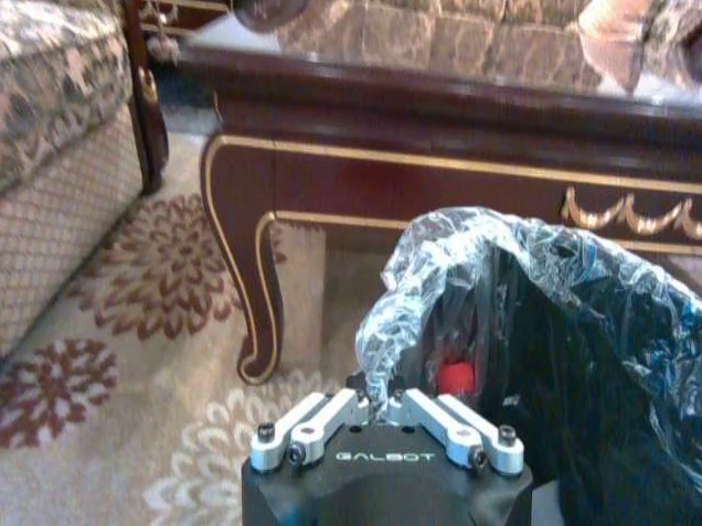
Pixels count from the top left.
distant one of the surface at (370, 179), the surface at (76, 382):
the surface at (76, 382)
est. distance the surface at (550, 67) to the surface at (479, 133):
8.6 inches
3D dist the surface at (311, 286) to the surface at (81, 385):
21.5 inches
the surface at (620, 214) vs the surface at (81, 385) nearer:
the surface at (620, 214)
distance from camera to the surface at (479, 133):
22.4 inches
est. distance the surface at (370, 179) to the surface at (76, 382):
27.0 inches
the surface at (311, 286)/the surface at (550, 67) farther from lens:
the surface at (311, 286)
